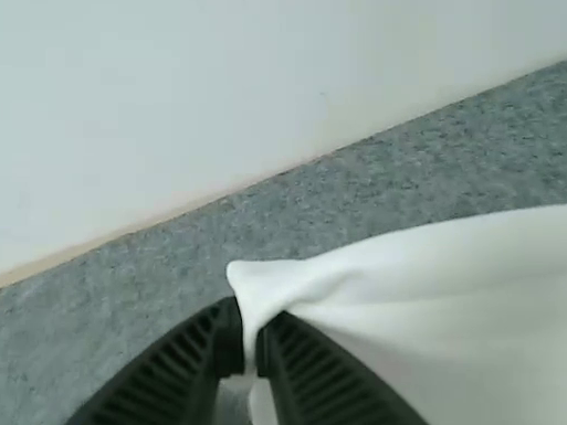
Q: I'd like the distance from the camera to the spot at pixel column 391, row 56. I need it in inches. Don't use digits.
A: Thirteen inches
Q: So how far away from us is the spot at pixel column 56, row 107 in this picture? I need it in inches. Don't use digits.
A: Twelve inches
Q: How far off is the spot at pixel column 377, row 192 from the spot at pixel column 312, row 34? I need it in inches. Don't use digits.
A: Four inches
